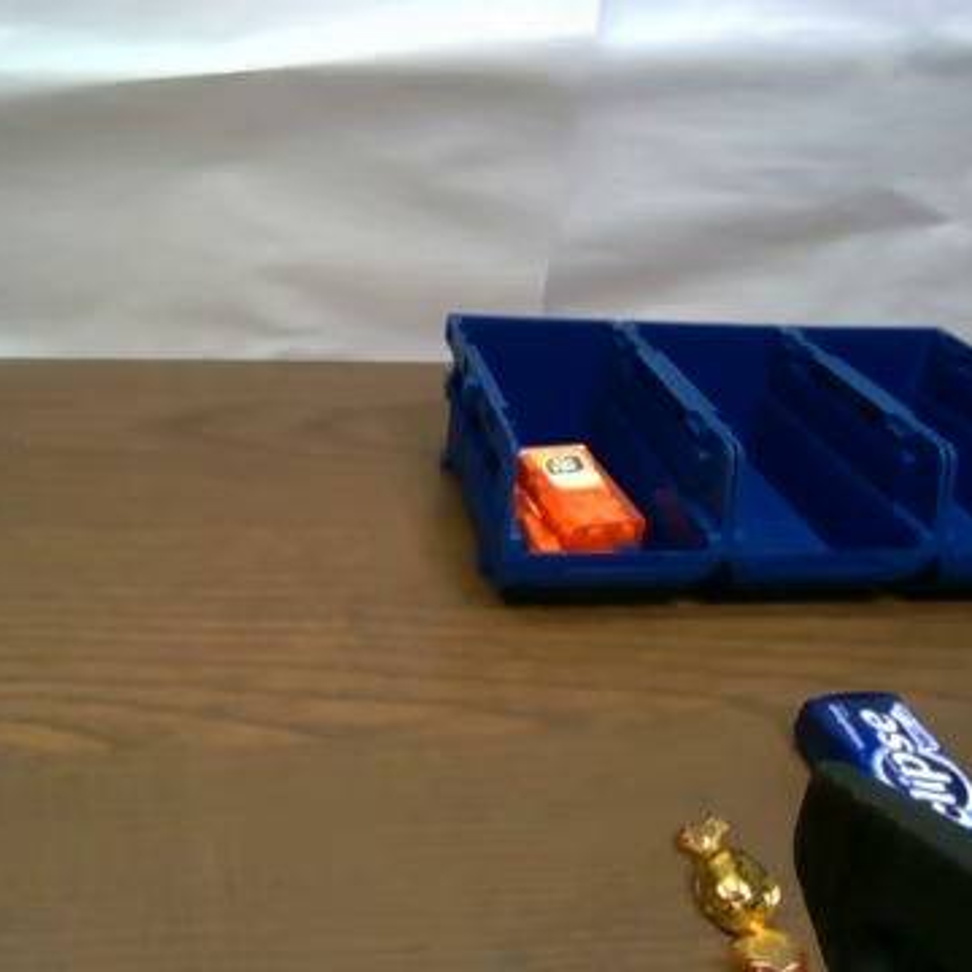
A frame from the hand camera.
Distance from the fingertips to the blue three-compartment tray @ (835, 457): 43 centimetres.
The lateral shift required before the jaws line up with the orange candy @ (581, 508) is 8 centimetres to the right.
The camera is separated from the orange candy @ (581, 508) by 39 centimetres.
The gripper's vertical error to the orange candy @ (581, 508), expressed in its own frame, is 11 centimetres down.
